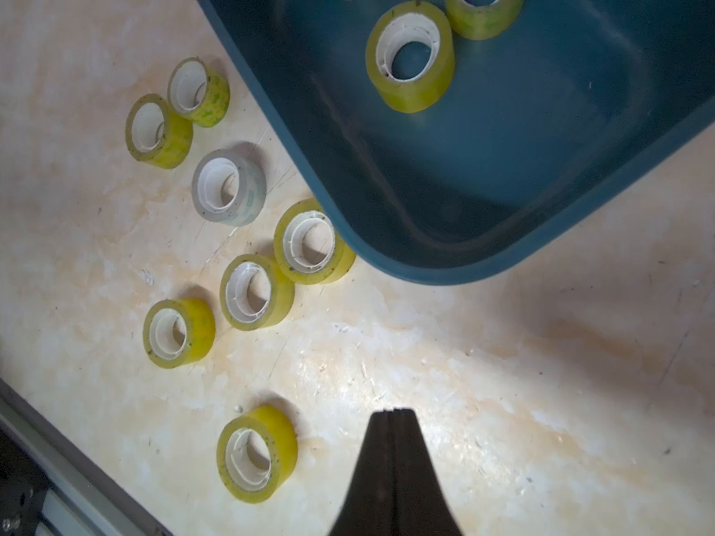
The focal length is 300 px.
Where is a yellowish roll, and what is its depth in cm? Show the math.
Location: (415, 21)
Edge pixels: (365, 62), (453, 51)
Apparent size = sqrt((453 - 365)^2 + (62 - 51)^2) = 89 px
Actual size ≈ 4.9 cm
Distance = focal length * actual size / apparent size = 300 * 4.9 / 89 = 16.5 cm
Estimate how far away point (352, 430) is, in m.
0.18
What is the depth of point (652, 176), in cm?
14.7
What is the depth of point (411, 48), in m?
0.18
